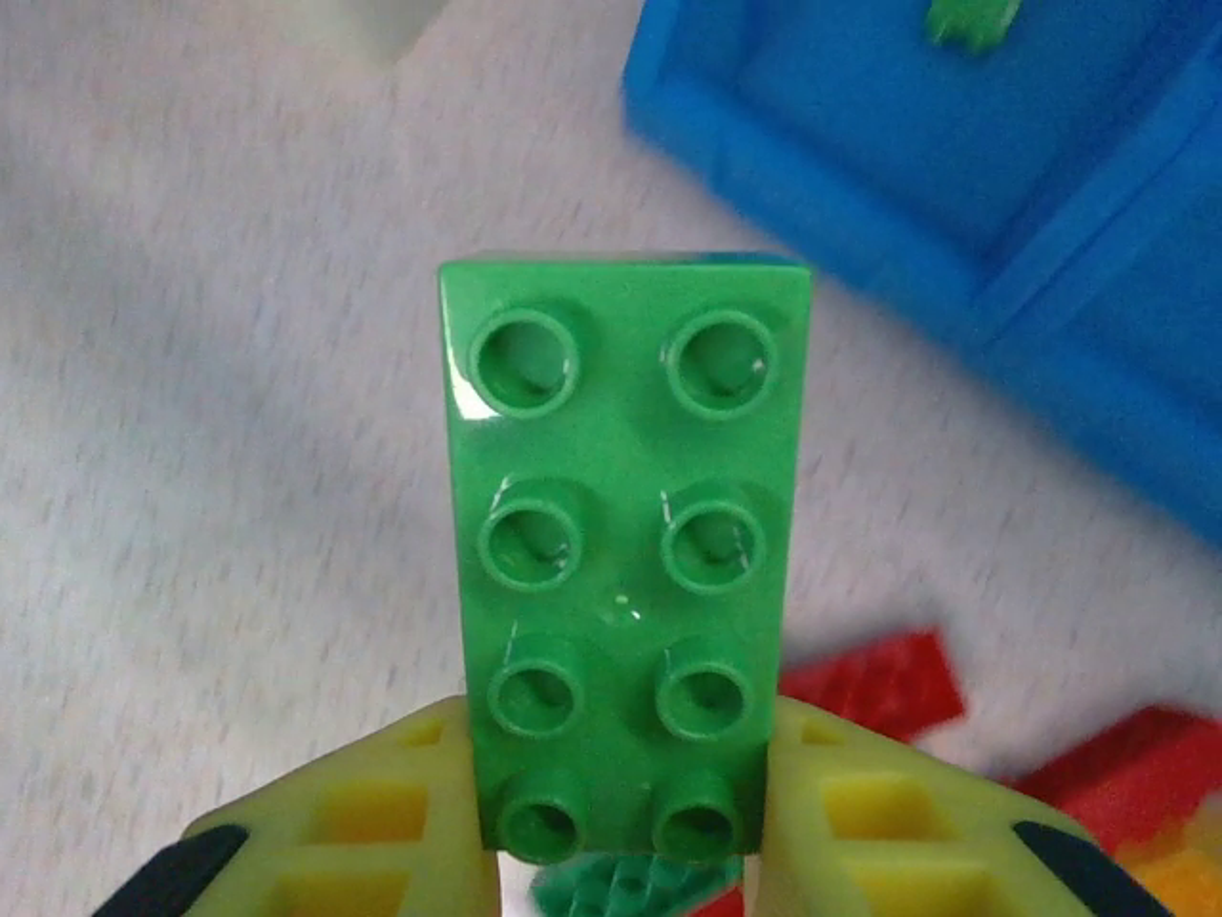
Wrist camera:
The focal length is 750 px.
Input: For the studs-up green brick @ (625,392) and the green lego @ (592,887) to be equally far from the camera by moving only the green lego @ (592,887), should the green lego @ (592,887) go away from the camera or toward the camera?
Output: toward the camera
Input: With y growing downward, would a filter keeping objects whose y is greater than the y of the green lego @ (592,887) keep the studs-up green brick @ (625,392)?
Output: no
